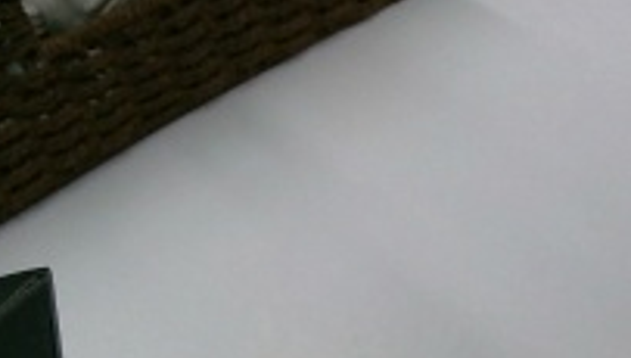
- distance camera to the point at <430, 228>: 28.0 cm
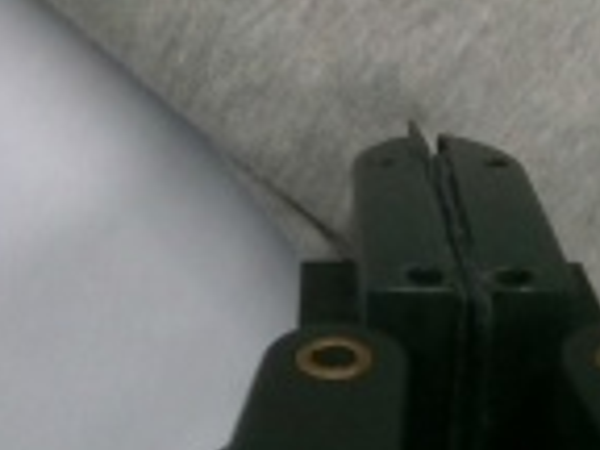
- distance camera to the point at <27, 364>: 11.4 cm
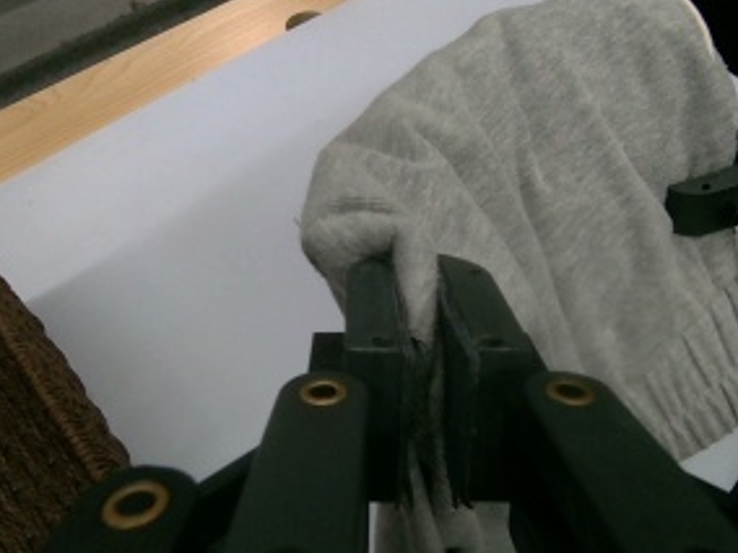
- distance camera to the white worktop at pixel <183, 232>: 40.9 cm
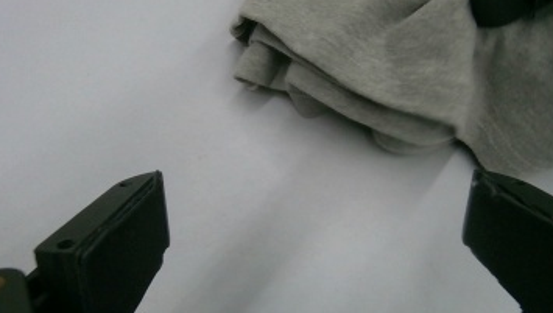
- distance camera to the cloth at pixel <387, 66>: 15.9 cm
